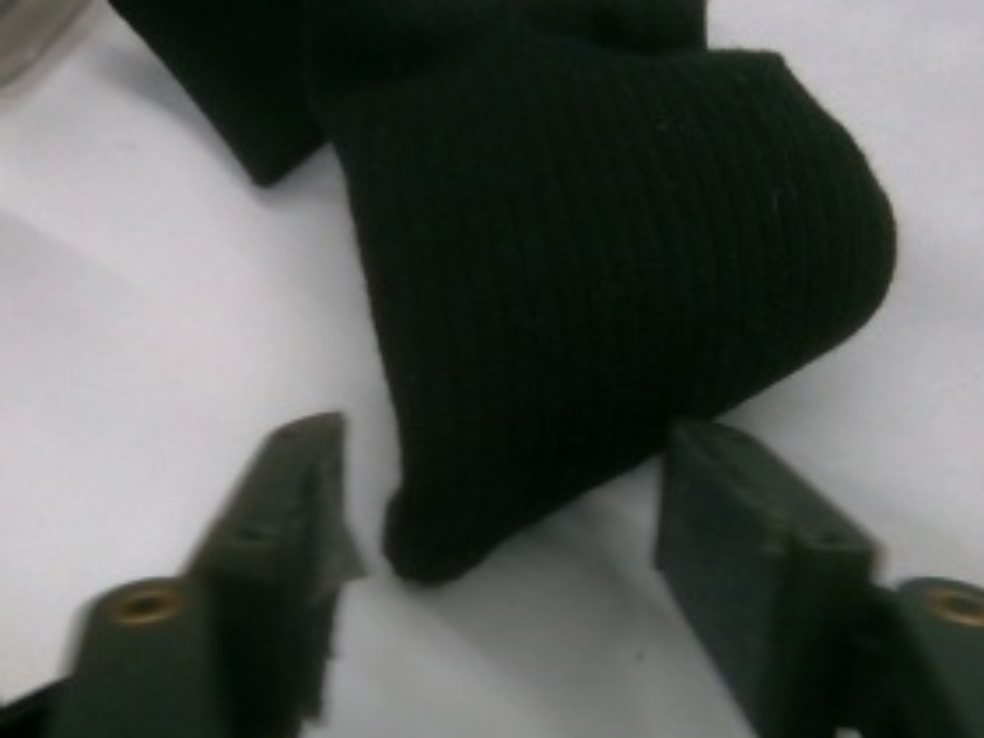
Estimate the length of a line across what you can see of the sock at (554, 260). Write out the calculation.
True span ~ 6.4 cm
Edges: (368, 291), (887, 206)
Apparent span = sqrt((887 - 368)**2 + (291 - 206)**2) = 526 px
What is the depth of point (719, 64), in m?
0.097
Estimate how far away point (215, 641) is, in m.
0.067
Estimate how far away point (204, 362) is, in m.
0.140
